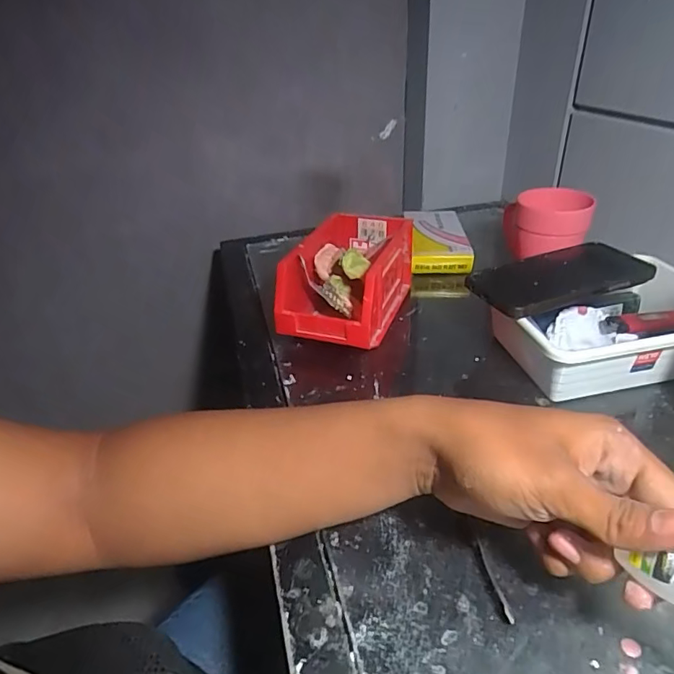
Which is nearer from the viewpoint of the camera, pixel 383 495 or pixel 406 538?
pixel 383 495

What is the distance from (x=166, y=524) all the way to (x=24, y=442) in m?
0.104

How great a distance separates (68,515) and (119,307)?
53.1cm

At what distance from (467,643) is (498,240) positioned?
0.645m

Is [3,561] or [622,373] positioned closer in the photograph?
[3,561]

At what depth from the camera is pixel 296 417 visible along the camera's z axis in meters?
0.305

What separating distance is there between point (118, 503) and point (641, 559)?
296 mm

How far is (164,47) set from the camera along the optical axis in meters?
0.713

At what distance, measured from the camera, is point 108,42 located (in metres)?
0.738

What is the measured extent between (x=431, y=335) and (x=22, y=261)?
624 mm

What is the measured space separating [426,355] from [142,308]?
0.506 meters

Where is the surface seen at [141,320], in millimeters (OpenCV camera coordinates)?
(-320, -26, 794)

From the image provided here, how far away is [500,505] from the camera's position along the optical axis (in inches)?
9.33

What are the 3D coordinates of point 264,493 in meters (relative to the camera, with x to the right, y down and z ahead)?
(-0.044, 0.095, 0.297)

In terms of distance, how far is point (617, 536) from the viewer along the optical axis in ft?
0.725

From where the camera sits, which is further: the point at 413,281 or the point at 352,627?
the point at 413,281

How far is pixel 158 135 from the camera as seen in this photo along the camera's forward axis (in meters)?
0.803

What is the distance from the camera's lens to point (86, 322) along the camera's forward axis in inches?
31.14

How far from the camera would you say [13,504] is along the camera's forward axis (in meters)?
0.287

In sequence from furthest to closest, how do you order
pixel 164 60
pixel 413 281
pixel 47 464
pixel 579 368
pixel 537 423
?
1. pixel 164 60
2. pixel 413 281
3. pixel 579 368
4. pixel 47 464
5. pixel 537 423

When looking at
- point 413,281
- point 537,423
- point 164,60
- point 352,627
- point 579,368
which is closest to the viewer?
point 537,423

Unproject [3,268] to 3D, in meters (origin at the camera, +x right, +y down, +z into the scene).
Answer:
(-0.504, -0.103, 0.737)

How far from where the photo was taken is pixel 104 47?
74.9 cm
